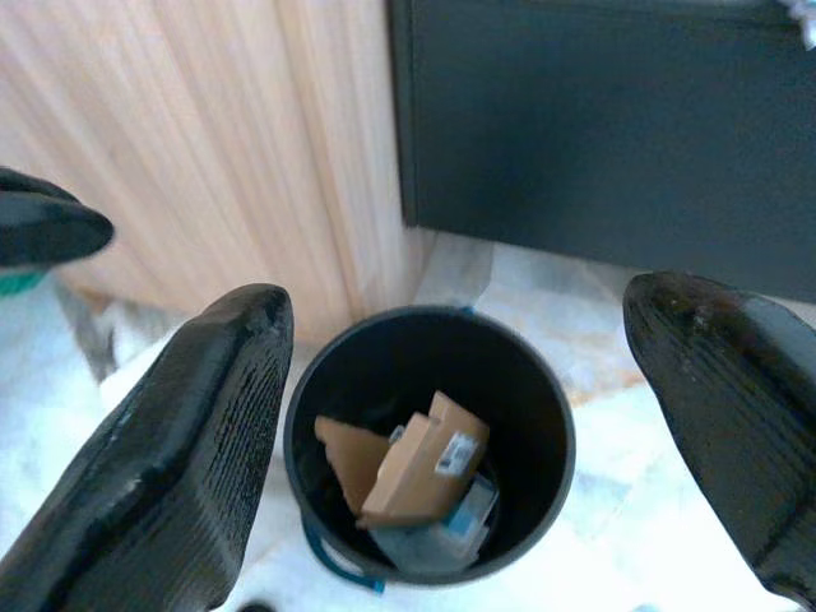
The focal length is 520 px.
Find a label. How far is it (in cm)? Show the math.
Location: (457, 455)
Opposite edges: (447, 475), (467, 435)
Apparent size = sqrt((467 - 447)**2 + (475 - 435)**2) = 45 px
Physical size ~ 5.0 cm
Depth = focal length * physical size / apparent size = 520 * 5.0 / 45 = 57.8 cm
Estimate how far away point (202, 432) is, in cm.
6.1
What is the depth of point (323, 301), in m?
0.72
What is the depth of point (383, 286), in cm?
71.3
